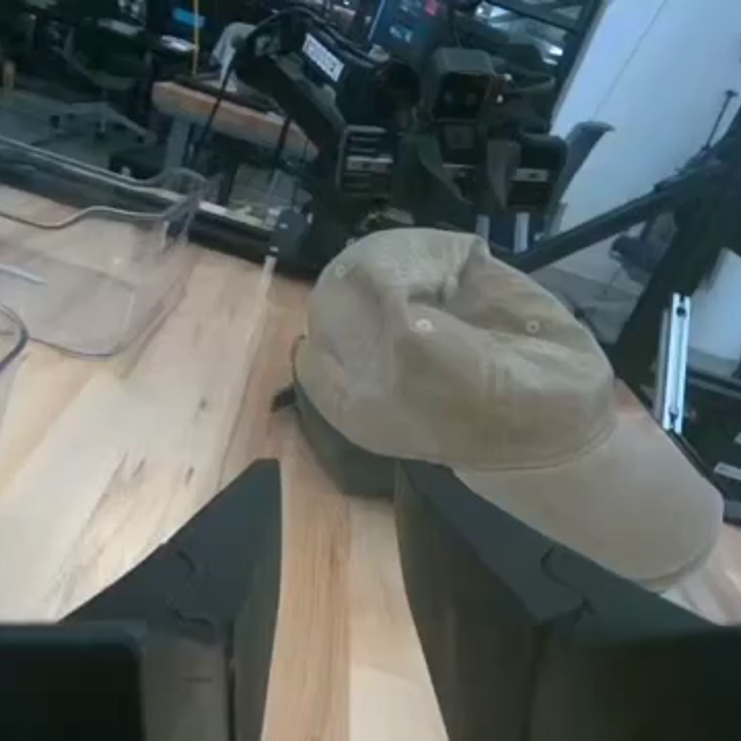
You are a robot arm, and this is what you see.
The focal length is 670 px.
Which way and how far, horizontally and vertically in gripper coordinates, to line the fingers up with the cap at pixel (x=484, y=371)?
9.4 centimetres right, 6.0 centimetres down
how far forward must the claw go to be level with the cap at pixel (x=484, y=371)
23.0 centimetres
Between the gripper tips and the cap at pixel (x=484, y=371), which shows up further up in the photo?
the cap at pixel (x=484, y=371)
